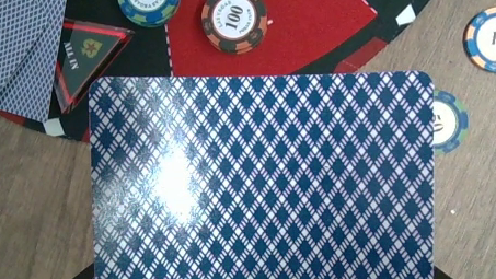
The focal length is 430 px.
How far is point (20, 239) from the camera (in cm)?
29.0
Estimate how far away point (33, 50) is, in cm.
27.7
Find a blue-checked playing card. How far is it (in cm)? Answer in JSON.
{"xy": [264, 205], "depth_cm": 7.3}
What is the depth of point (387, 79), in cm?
7.2
